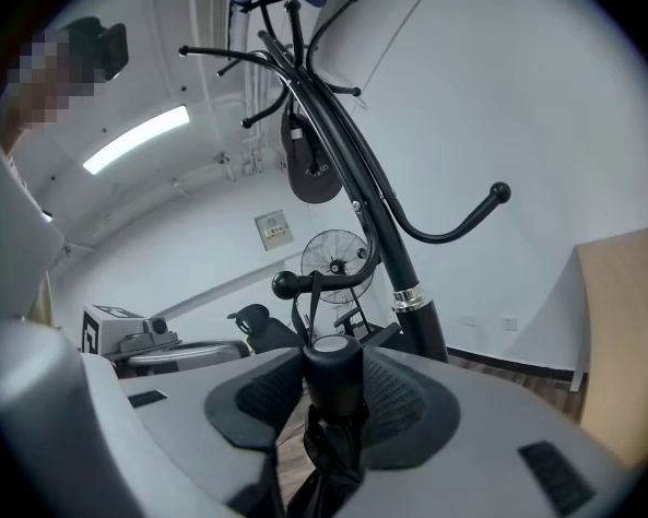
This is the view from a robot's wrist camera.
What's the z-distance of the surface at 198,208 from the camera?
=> 2199 millimetres
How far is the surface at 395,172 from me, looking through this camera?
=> 1027 millimetres
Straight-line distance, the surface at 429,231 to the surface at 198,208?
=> 2975 millimetres
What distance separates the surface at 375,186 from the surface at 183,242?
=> 2866 millimetres
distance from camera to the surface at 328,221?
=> 2237 millimetres
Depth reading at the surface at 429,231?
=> 950 millimetres
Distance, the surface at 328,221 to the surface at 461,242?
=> 1682 millimetres
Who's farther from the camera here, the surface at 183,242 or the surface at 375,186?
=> the surface at 183,242
